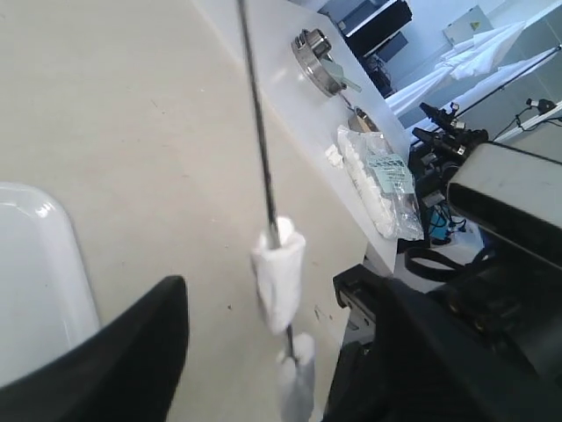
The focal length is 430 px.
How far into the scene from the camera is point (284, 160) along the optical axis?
0.737 metres

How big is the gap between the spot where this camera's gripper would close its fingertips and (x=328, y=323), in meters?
0.460

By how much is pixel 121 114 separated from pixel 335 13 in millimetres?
5058

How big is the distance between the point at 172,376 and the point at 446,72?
143.60 inches

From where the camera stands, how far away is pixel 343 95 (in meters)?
1.422

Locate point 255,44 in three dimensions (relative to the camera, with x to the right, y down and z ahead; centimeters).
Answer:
(-5.5, -32.8, 97.2)

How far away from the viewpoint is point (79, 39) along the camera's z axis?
1.570 feet

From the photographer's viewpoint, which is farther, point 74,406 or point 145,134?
point 145,134

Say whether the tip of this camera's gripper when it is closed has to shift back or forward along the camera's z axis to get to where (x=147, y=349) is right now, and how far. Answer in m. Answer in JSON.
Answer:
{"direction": "back", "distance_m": 0.032}

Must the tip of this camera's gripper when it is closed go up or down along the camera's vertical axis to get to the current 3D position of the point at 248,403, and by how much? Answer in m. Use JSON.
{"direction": "down", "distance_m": 0.151}

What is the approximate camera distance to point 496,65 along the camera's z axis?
3.400 metres

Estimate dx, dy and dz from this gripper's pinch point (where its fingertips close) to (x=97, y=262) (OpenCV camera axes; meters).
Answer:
(-0.141, 0.023, 0.214)

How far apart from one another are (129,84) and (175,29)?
224 mm

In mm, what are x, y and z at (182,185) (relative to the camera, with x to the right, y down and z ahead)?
(-107, -5, 472)

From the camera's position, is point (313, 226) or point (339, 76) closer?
point (313, 226)

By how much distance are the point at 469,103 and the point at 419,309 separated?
374.3 centimetres

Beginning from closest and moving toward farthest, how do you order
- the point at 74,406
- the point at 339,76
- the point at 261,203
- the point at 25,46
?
the point at 74,406
the point at 25,46
the point at 261,203
the point at 339,76

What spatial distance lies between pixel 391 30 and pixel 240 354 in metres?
5.325

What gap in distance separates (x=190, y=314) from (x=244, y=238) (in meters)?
0.145

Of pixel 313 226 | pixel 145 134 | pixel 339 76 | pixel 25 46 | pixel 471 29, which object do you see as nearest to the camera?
pixel 25 46

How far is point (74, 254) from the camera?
12.26 inches

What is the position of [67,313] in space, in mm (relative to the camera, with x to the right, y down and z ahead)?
(-141, 81, 289)

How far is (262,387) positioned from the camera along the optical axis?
399mm

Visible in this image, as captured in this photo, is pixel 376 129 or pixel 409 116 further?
pixel 409 116

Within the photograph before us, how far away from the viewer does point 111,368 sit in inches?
2.87

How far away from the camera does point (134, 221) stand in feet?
1.272

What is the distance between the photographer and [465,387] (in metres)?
0.069
